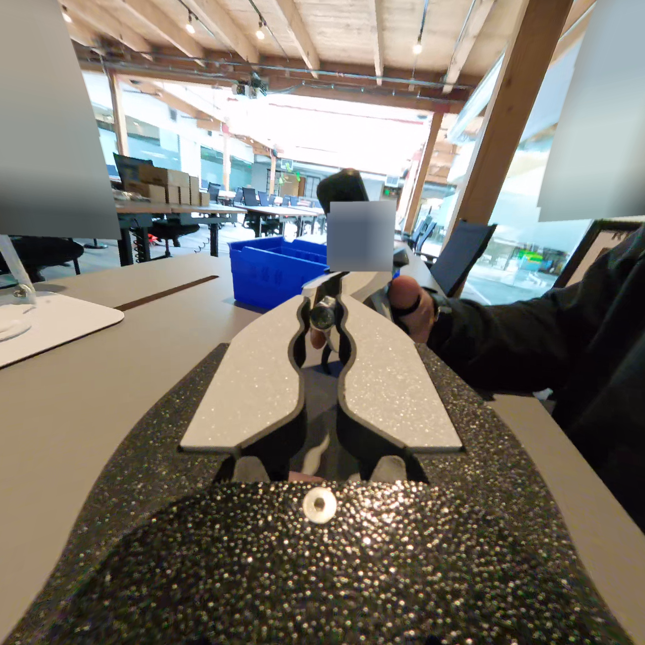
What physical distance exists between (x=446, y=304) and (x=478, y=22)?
15.848ft

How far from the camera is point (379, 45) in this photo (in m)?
4.001

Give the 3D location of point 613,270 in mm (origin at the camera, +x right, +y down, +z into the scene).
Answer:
(313, -56, 291)

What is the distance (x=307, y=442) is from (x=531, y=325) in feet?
1.051

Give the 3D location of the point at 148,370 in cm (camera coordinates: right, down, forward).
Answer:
(-18.2, 5.0, 28.3)

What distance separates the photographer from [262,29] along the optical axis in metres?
4.430

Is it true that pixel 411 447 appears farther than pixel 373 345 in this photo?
No

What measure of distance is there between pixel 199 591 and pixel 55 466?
220mm

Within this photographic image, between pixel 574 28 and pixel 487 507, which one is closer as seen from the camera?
pixel 487 507

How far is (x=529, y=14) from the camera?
48.42 inches

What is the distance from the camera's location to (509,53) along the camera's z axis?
1.323m

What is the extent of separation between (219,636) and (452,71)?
6.194 m

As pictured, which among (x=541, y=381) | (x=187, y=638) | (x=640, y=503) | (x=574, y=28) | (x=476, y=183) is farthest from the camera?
(x=574, y=28)

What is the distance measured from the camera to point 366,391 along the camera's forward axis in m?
0.078

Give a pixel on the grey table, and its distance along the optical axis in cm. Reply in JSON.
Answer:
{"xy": [104, 401], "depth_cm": 23.6}

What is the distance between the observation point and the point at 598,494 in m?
0.230

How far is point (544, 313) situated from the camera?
35.1 cm

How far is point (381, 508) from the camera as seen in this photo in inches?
1.96

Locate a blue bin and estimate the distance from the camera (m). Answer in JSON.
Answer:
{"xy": [272, 275], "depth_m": 0.449}
